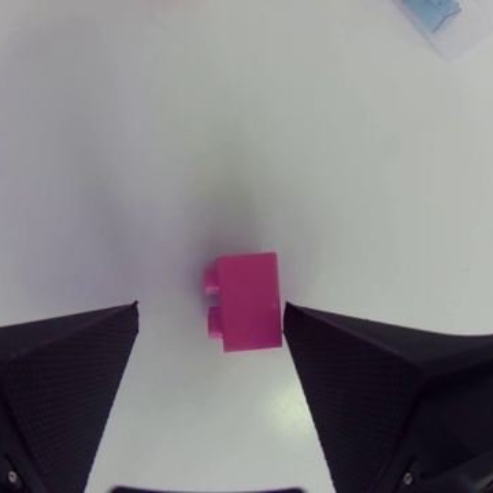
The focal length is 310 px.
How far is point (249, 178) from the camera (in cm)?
13.2
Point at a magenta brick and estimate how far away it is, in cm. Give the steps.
Pixel: (244, 301)
Opposite edges: (238, 255), (247, 349)
Apparent size = sqrt((247 - 238)^2 + (349 - 255)^2) = 94 px
Physical size: about 3.1 cm
Depth = focal length * physical size / apparent size = 310 * 3.1 / 94 = 10.2 cm
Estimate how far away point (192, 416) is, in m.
0.12
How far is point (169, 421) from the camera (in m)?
0.12
